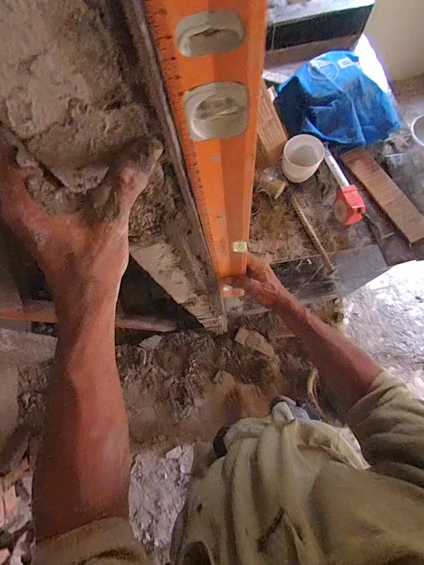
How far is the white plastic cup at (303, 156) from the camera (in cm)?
67.6
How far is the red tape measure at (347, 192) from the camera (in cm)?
64.9
